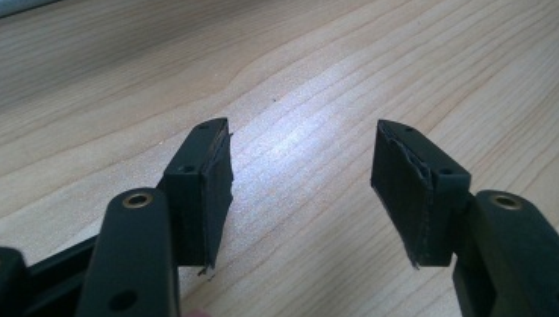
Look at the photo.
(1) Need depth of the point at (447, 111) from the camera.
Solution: Somewhere near 160 millimeters.
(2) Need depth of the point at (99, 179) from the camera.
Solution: Somewhere near 117 millimeters.
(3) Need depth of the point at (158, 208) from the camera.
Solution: Somewhere near 72 millimeters.
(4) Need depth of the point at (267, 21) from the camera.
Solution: Somewhere near 162 millimeters.
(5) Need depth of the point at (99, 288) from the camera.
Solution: Somewhere near 53 millimeters.
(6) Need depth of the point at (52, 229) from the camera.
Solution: Somewhere near 108 millimeters.
